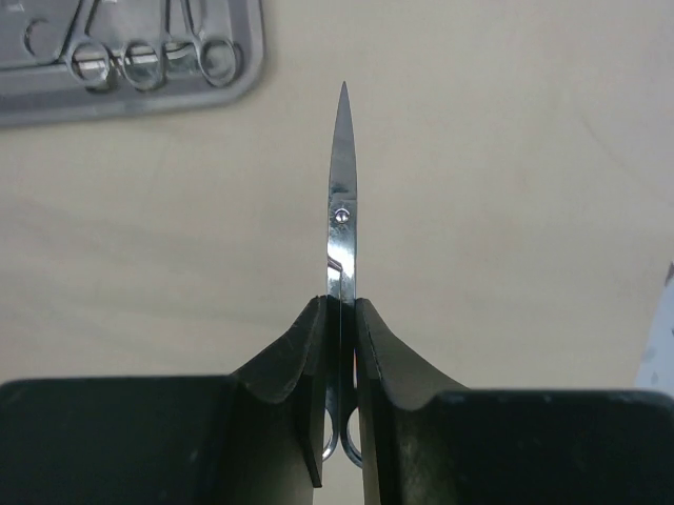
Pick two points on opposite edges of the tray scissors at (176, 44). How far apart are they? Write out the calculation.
Actual span ≈ 6.6 cm
Endpoints: (123, 47), (230, 41)
Span in pixels = √((230 − 123)² + (47 − 41)²) = 107 px
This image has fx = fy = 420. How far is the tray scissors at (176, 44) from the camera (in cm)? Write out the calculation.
Depth = focal length × actual span ÷ span in pixels = 420 × 6.6 ÷ 107 = 25.9 cm
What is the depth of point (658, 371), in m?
0.285
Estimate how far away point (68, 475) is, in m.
0.029
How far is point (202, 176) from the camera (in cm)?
26.4
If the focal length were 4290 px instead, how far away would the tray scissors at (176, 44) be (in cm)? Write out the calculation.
Depth = focal length × actual span ÷ span in pixels = 4290 × 6.6 ÷ 107 = 264.6 cm
